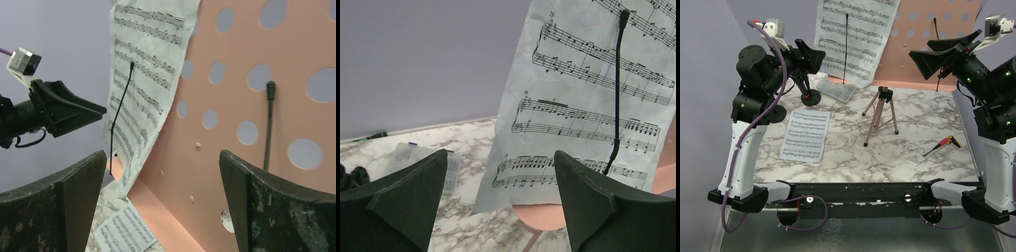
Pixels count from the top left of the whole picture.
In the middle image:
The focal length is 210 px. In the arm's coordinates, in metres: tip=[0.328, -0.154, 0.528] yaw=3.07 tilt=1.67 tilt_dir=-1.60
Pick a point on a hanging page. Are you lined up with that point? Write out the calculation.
Hanging page: pixel (576, 104)
Spot straight below the gripper: (487, 181)
Gap right in the picture ≈ 0.060 m
Gap up in the picture ≈ 0.050 m
Picture right, in the arm's axes = (cos(yaw), sin(yaw)) = (cos(3.07), sin(3.07)) = (-0.997, 0.072)
Picture up, in the arm's axes = (-sin(yaw), cos(yaw)) = (-0.072, -0.997)
Move = gap right × picture right + gap up × picture up = 0.060 × (-0.997, 0.072) + 0.050 × (-0.072, -0.997) = (-0.063, -0.046) m
New position = tip + move = (0.328, -0.154) + (-0.063, -0.046) = (0.265, -0.200) m
Length of the move = √((-0.063)² + (-0.046)²) = 0.078 m
Lined up (within 0.02 m)? 0.078 ≥ 0.02, so no
